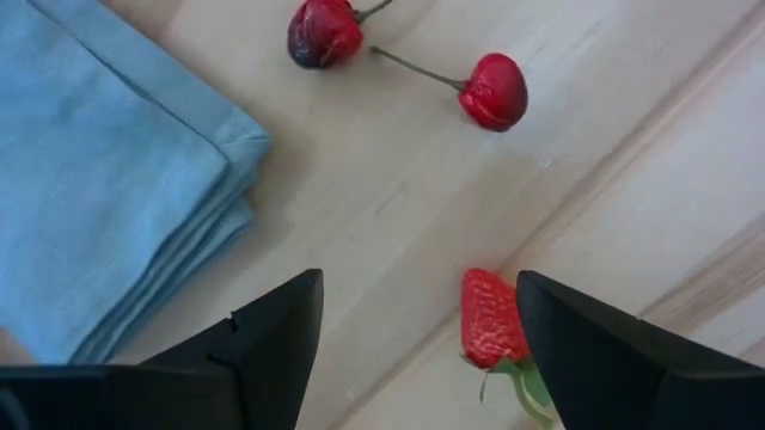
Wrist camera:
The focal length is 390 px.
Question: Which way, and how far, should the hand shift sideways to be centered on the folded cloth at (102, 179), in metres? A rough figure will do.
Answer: In the left-right direction, the folded cloth at (102, 179) is displaced from the claw by 0.11 metres left.

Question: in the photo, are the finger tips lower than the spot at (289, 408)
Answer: No.

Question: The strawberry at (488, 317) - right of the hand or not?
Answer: Yes.

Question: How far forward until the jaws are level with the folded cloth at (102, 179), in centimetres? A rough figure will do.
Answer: The along-axis distance from the fingertips to the folded cloth at (102, 179) works out to 3 centimetres.

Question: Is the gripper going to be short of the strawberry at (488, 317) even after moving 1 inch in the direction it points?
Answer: No.

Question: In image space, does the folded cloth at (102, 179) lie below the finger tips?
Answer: No.

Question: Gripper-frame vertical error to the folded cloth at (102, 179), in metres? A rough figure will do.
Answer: The up/down offset of the folded cloth at (102, 179) from the tool axis, in the gripper's own frame, is 0.02 metres up.

